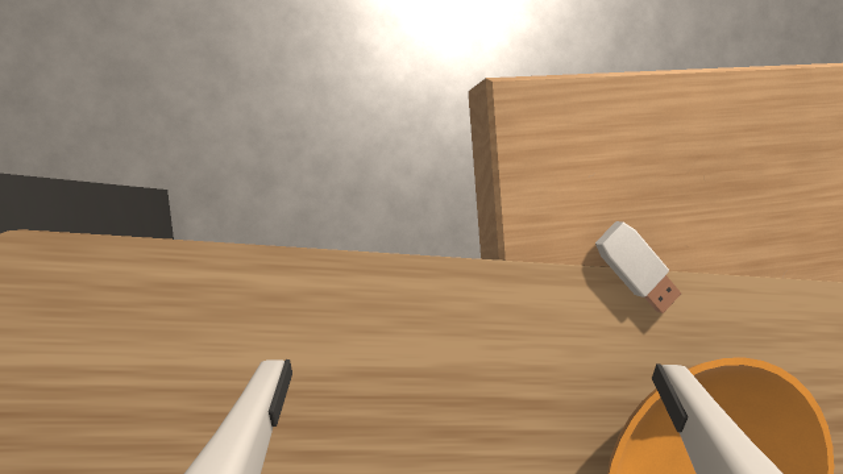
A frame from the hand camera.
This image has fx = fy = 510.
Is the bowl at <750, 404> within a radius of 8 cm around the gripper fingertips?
nope
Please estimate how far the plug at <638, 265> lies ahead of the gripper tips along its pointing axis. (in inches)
Approx. 3.5 in.
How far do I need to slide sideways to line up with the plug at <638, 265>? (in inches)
3.0 in to the right, more or less.
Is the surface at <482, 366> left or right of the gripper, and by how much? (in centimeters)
About 1.2 cm to the right, I think.
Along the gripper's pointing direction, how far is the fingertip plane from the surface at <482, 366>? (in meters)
0.065 m ahead.
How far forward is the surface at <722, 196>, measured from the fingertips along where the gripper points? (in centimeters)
Around 11.9 cm to go.
